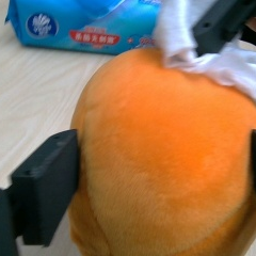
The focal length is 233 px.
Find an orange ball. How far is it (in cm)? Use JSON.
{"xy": [168, 148], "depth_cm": 7.9}
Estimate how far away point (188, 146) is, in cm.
8.0
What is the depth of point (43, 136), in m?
0.20
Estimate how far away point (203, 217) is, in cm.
7.6
